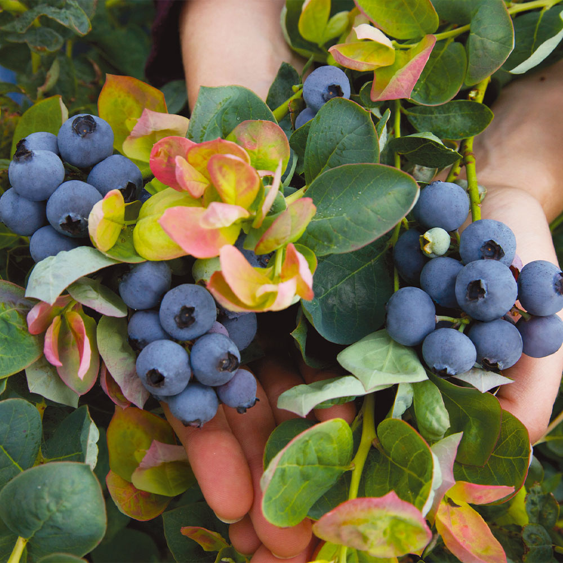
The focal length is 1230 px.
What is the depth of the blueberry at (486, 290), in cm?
40.7
